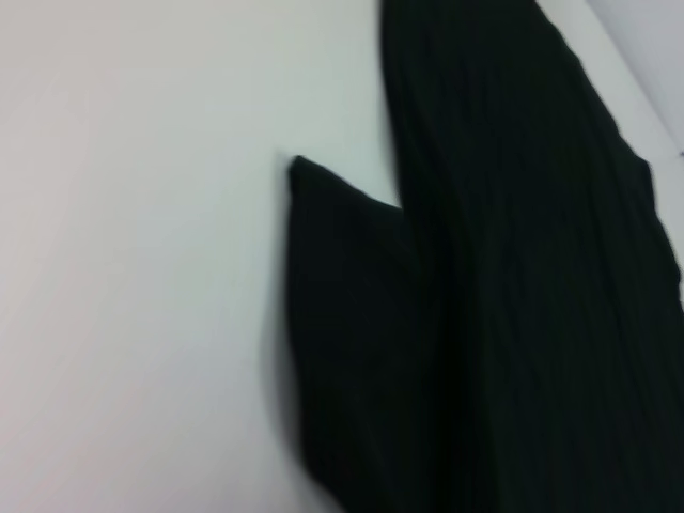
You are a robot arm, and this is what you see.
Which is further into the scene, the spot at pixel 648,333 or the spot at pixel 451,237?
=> The farther one is the spot at pixel 648,333.
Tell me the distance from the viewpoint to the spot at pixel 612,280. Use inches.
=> 20.0 inches from the camera.
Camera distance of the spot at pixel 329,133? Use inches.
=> It's roughly 10.9 inches from the lens.
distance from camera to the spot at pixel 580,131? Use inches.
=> Close to 22.9 inches.
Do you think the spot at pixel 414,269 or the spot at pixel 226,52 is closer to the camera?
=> The spot at pixel 226,52 is closest.
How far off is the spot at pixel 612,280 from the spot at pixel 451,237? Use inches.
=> Roughly 9.7 inches.
